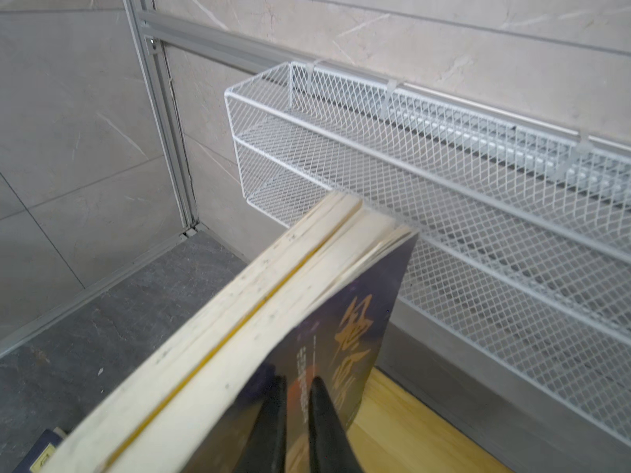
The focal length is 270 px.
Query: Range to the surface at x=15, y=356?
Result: The camera is 425 mm from the surface at x=15, y=356.
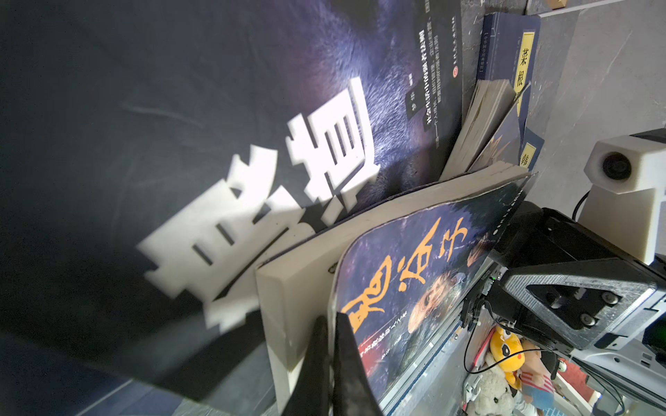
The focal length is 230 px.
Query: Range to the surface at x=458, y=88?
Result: The camera is 164 mm from the surface at x=458, y=88.
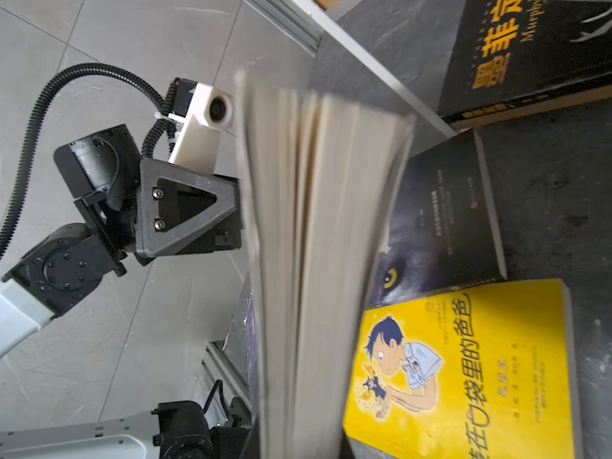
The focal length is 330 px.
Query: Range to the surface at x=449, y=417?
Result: The camera is 259 mm from the surface at x=449, y=417.
